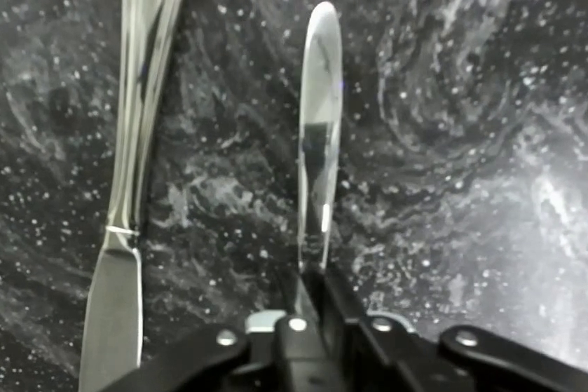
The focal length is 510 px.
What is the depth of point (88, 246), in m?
0.172
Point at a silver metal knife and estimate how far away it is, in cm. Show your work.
Pixel: (323, 51)
Opposite edges: (298, 134), (339, 136)
Apparent size = sqrt((339 - 298)^2 + (136 - 134)^2) = 41 px
Real size: about 1.3 cm
Distance from the camera = focal length * real size / apparent size = 510 * 1.3 / 41 = 16.2 cm
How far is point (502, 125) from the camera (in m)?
0.155
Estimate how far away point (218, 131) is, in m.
0.160
